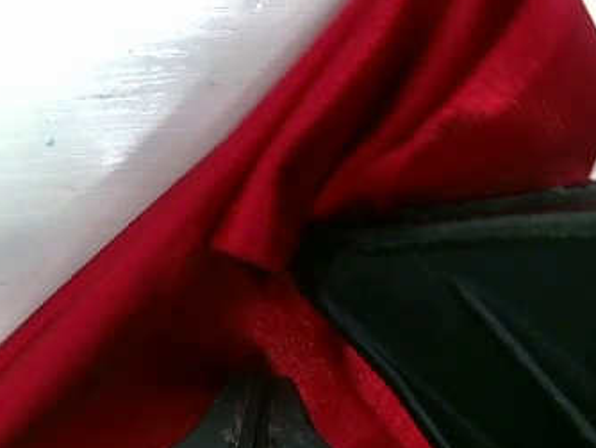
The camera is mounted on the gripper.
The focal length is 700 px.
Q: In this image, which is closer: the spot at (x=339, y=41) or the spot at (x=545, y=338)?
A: The spot at (x=545, y=338).
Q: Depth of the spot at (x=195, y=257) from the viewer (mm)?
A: 128 mm.
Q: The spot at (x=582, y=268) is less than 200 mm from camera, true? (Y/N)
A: Y.
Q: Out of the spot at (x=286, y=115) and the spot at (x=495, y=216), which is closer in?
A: The spot at (x=495, y=216).
